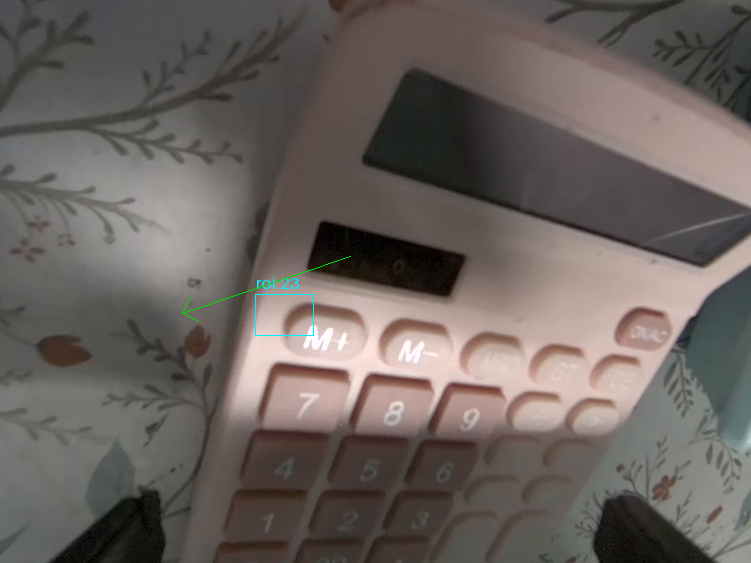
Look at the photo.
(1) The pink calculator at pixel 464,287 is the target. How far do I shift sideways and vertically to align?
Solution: Right 2.0cm and up 3.7cm.
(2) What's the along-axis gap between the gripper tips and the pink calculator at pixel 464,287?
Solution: 2.5cm.
